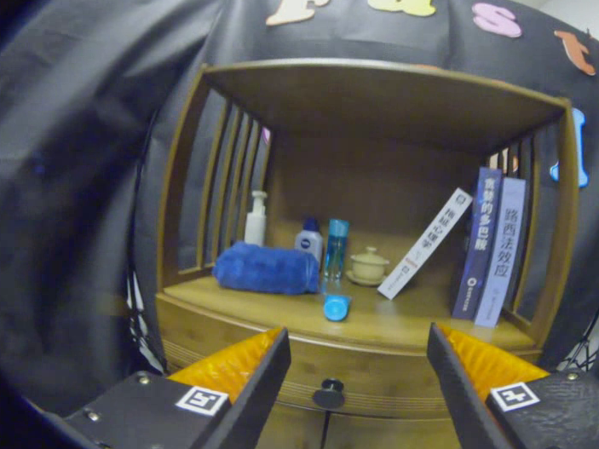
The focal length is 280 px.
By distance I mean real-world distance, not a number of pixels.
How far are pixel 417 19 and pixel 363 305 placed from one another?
3.428 feet

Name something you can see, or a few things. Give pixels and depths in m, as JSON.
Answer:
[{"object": "rolled blue towel", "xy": [266, 267], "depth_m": 0.435}, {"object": "shut drawer", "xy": [355, 371], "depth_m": 0.279}, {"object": "saucer", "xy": [365, 282], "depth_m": 0.525}, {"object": "white pump bottle", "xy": [256, 219], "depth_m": 0.612}, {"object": "dark round knob", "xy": [328, 394], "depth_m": 0.253}, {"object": "wooden cabinet", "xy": [355, 324], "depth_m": 0.347}]

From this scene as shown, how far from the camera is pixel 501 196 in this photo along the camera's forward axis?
31.6cm

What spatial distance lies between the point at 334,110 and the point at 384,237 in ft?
1.141

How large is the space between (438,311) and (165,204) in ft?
1.528

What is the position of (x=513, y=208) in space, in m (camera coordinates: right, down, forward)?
(0.291, -0.027, 0.302)

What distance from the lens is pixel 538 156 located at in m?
0.317

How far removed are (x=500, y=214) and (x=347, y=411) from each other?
0.374 metres

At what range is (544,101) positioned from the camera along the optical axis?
233mm

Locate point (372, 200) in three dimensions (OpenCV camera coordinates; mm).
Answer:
(171, -65, 640)

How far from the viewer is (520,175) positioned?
1.207 ft

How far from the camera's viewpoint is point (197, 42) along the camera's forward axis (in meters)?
0.739

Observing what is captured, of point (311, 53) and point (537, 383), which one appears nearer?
point (537, 383)

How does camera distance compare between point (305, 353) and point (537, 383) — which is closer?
point (537, 383)

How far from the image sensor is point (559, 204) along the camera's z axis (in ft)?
0.801

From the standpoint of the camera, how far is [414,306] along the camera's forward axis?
0.424 meters

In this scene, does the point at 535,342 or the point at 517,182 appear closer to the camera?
the point at 535,342

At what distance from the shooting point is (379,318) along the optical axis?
0.372 metres
